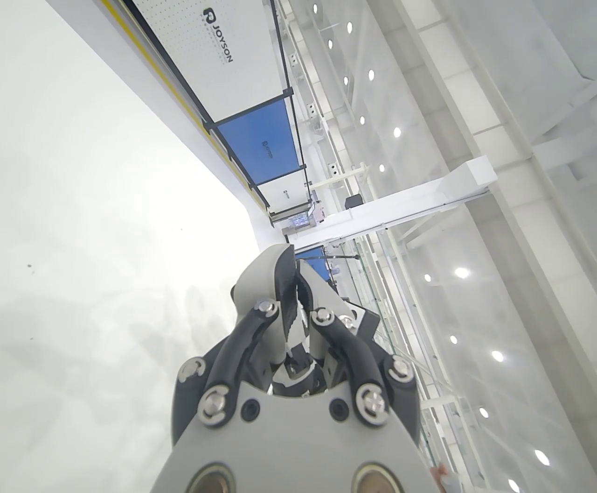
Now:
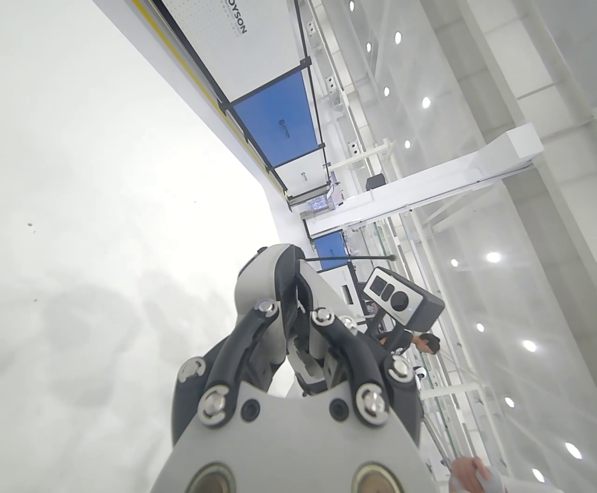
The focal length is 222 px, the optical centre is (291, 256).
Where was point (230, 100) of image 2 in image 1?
[215, 120]
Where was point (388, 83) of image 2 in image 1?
[364, 113]
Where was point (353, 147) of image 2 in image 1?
[333, 168]
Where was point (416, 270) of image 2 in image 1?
[393, 284]
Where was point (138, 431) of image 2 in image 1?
[132, 441]
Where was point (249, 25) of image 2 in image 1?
[235, 56]
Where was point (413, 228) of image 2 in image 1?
[389, 245]
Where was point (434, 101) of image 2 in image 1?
[404, 131]
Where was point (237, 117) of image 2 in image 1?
[221, 136]
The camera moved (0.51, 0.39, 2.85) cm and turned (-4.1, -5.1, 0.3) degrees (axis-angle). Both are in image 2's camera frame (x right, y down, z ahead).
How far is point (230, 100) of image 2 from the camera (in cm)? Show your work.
Same point in image 1: (215, 120)
Lens distortion: small
Without the rotation = (215, 120) rotated by (4.1, 5.1, -0.3) degrees = (233, 102)
Parallax in x = 233 - 230 = 3 px, too small to triangulate
Depth by eye ~ 159.3 cm
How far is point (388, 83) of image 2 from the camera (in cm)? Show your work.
Same point in image 1: (364, 113)
Lens distortion: too large to triangulate
Depth by eye ~ 339.1 cm
